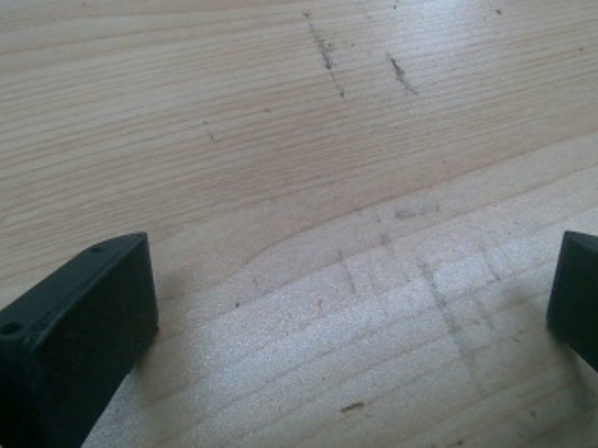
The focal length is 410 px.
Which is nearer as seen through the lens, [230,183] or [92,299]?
[92,299]

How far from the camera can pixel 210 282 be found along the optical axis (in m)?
0.102

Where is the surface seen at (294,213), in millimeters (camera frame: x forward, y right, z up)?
(109, -1, 3)

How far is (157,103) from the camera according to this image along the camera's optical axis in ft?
0.419

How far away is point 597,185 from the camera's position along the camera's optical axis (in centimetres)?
11.1

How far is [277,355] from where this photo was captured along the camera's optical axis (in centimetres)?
9.3

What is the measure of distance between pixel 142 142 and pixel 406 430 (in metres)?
0.104

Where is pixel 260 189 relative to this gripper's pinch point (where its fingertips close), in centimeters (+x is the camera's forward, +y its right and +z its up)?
(0.1, -2.4, 1.6)

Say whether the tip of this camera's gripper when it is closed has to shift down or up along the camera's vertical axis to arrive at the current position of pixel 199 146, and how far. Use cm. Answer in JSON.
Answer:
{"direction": "up", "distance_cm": 2.9}

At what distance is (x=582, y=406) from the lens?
3.41 inches

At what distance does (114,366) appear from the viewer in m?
0.072

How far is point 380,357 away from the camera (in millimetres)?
92

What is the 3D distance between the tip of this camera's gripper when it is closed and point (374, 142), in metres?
0.032

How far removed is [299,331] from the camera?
0.314 feet

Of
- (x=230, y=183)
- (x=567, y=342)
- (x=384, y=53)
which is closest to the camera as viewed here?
(x=567, y=342)

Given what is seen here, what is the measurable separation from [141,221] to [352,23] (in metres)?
0.098

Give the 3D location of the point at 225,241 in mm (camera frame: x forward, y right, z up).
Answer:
(106, -19, -5)

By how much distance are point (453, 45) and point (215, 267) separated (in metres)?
0.108

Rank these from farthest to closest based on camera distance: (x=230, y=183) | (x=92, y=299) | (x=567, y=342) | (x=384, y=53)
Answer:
(x=384, y=53)
(x=230, y=183)
(x=567, y=342)
(x=92, y=299)

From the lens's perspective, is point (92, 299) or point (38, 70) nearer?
point (92, 299)

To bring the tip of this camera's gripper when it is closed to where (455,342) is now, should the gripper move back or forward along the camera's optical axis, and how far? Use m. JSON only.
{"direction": "back", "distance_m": 0.019}

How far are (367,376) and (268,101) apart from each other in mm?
85

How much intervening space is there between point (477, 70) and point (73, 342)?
0.440 feet

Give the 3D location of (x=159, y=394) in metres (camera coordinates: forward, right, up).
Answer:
(0.090, -0.031, -0.038)

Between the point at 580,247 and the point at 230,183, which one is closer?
the point at 580,247

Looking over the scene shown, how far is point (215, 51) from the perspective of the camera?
0.450 feet

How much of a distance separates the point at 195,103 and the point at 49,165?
1.81 inches
